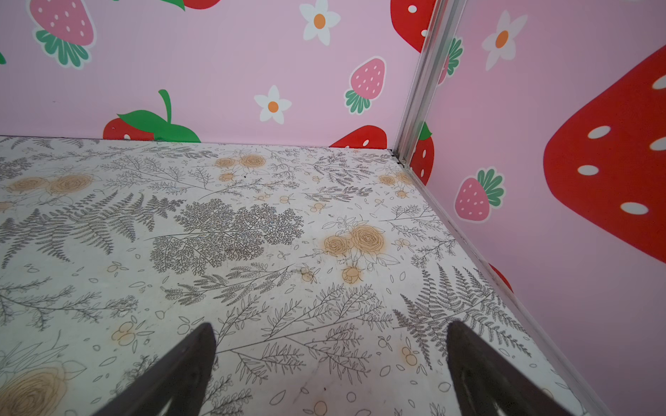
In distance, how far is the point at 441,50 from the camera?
0.400 meters

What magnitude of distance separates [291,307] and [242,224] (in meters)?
0.114

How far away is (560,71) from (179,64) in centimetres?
49.7

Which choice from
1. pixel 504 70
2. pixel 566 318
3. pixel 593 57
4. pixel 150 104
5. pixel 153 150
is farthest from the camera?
pixel 150 104

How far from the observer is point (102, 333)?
0.581 ft

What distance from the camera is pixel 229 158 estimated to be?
1.239ft

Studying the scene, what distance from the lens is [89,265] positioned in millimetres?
214

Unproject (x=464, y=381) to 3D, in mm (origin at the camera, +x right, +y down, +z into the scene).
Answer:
(46, 57, 85)

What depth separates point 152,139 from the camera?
1.375ft

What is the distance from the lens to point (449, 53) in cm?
39.9

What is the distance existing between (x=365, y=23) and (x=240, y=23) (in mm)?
198

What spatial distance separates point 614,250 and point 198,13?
0.546 meters

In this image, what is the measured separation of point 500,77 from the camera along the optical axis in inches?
12.18

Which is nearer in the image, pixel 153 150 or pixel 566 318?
pixel 566 318

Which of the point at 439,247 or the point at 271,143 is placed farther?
the point at 271,143

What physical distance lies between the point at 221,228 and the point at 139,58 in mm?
296

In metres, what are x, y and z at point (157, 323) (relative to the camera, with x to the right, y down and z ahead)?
(-0.137, 0.084, 0.188)

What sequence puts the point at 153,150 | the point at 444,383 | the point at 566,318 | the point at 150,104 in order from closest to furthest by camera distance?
the point at 444,383
the point at 566,318
the point at 153,150
the point at 150,104

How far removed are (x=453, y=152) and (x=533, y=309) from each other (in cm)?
23.3

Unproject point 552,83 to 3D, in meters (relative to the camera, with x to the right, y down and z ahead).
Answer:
(0.235, -0.125, 0.252)

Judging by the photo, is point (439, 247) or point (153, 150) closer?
point (439, 247)

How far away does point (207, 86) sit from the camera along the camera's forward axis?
38.9cm

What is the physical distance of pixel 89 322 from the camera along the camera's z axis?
0.594ft
